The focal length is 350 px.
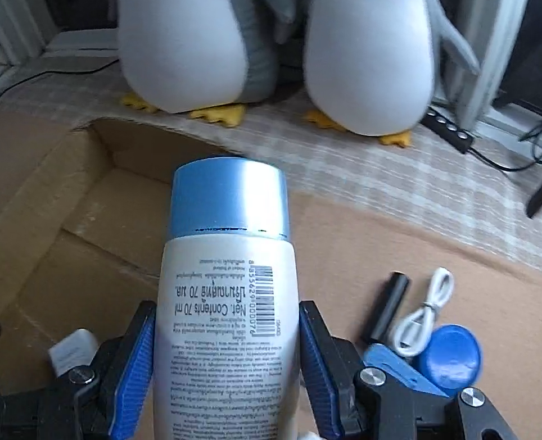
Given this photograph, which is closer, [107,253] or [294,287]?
[294,287]

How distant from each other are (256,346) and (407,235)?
0.20m

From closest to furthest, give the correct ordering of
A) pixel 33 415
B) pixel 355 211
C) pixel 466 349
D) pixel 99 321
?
pixel 33 415 < pixel 466 349 < pixel 99 321 < pixel 355 211

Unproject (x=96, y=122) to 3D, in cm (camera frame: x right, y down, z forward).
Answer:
(-14.7, -8.4, 26.4)

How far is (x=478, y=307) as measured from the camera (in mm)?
225

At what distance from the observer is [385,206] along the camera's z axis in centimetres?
28.0

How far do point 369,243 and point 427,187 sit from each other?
8.6 centimetres

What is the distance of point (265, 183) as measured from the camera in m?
0.12

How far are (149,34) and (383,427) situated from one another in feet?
1.07

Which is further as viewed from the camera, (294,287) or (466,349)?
(466,349)

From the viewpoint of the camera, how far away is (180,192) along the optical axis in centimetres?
11.7

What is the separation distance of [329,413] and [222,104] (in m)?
0.31

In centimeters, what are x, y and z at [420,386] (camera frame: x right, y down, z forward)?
(9.6, 10.1, 18.5)

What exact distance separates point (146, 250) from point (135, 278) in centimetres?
2.4

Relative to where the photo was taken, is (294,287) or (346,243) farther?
(346,243)

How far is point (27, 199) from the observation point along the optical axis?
230 mm

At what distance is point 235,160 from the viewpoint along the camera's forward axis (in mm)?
117

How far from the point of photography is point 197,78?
296 millimetres

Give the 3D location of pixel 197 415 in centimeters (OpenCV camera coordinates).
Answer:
(-1.9, 5.6, 8.7)

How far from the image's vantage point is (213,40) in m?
0.27

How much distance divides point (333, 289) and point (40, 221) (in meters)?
0.24

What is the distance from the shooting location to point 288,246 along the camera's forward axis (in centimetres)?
11.6

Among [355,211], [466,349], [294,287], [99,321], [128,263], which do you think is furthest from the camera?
[355,211]
